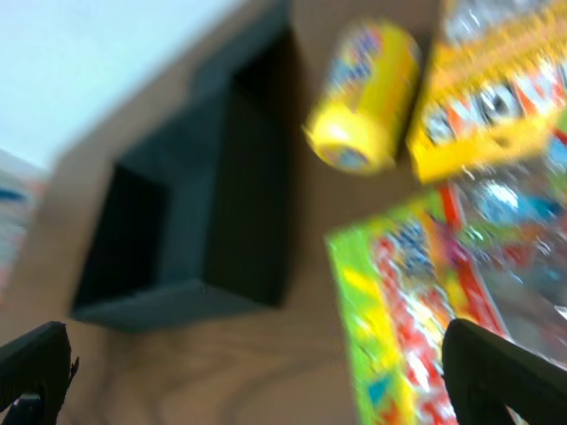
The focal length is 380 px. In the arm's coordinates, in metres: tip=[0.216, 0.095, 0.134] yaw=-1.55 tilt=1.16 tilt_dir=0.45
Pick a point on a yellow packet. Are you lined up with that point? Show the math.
Yellow packet: pixel (507, 71)
Spot straight below the gripper: (457, 399)
Gap right in the image ≈ 0.075 m
Gap up in the image ≈ 0.143 m
Image right, in the arm's axes = (cos(yaw), sin(yaw)) = (cos(-1.55), sin(-1.55)) = (0.021, -1.000)
Image up, in the arm's axes = (-sin(yaw), cos(yaw)) = (1.000, 0.021)
Move = gap right × image right + gap up × image up = 0.075 × (0.021, -1.000) + 0.143 × (1.000, 0.021) = (0.145, -0.072) m
Target = tip + move = (0.216, 0.095) + (0.145, -0.072) = (0.361, 0.023) m
Length of the move = √(0.145² + (-0.072)²) = 0.162 m
Lined up (within 0.02 m)? 0.162 ≥ 0.02, so no
